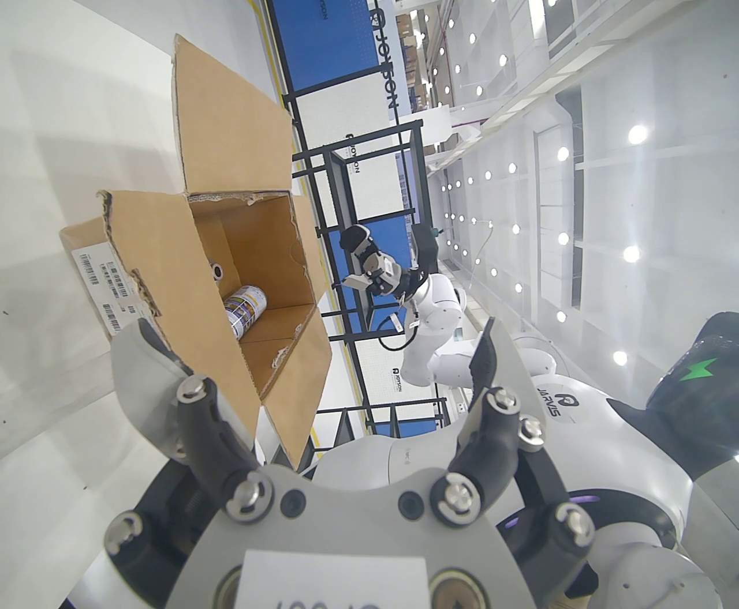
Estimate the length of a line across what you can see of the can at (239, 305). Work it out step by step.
True size ≈ 6.1 cm
Edges: (229, 296), (256, 321)
Apparent size = √((256 − 229)² + (321 − 296)²) = 37 px
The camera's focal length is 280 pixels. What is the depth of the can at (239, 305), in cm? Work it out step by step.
Depth = focal length × true size ÷ apparent size = 280 × 6.1 ÷ 37 = 46.2 cm
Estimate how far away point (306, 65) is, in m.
2.749
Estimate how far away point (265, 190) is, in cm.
38.8
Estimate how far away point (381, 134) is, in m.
0.966
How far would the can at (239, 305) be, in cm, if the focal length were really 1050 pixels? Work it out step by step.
Depth = focal length × true size ÷ apparent size = 1050 × 6.1 ÷ 37 = 173.1 cm
